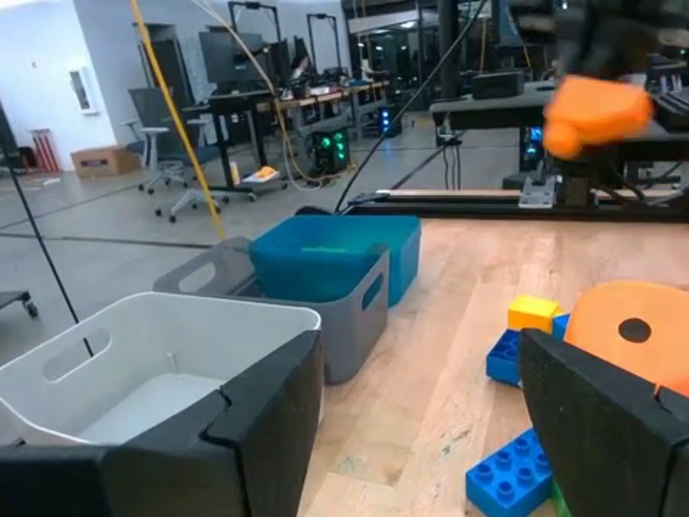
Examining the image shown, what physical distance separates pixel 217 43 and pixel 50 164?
4.057m

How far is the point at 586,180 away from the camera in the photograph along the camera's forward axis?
0.665 m

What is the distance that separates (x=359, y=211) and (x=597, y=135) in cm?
50.5

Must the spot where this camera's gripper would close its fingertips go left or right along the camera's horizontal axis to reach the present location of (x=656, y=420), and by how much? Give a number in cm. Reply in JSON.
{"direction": "right", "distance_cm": 2.6}

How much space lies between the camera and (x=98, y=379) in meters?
0.380

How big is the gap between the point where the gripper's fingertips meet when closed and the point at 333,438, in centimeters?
25.2

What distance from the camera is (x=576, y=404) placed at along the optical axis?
0.078 m

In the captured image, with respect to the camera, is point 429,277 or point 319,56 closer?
point 429,277

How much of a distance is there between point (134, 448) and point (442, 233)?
0.681m

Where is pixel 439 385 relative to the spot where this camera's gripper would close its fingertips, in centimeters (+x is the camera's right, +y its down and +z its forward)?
(6.1, 8.3, 26.4)

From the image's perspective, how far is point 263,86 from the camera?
157.25 inches

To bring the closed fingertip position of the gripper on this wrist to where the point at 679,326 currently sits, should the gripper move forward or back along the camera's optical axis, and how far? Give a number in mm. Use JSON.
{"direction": "forward", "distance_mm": 141}

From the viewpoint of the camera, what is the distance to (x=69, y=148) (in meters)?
6.193

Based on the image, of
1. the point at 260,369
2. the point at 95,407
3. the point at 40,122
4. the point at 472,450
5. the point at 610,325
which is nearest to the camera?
the point at 260,369

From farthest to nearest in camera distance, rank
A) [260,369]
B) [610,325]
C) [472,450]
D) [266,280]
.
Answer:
[266,280]
[472,450]
[610,325]
[260,369]

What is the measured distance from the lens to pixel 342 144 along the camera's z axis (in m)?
4.977

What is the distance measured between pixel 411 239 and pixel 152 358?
0.943ft

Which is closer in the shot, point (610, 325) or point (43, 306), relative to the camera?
point (610, 325)

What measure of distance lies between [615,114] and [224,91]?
12.503 feet

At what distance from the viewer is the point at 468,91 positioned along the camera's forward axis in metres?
1.169

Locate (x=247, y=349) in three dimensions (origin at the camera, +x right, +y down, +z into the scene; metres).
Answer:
(-0.079, 0.075, 0.388)

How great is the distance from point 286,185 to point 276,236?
423.6 centimetres

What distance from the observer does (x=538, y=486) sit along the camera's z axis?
25.1 centimetres

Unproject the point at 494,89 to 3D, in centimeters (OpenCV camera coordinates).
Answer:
(36.5, -41.0, 110.8)

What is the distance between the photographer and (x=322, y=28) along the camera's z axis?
16.036 ft

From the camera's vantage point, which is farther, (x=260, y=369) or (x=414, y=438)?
(x=414, y=438)

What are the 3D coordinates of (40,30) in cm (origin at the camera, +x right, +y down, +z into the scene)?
(-352.4, -264.9, 562.1)
